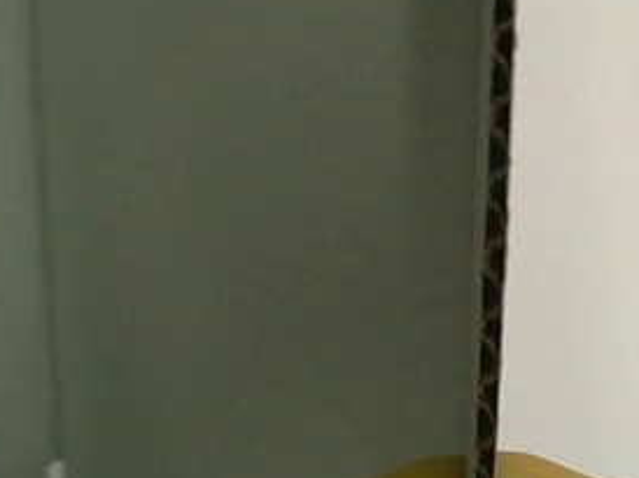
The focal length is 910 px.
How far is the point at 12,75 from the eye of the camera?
15.3 cm

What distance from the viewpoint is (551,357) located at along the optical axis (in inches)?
11.68

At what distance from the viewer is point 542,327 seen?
29.2 cm

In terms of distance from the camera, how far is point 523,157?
0.918 ft

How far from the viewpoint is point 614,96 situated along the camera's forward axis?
0.314 meters

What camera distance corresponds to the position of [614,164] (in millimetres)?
316
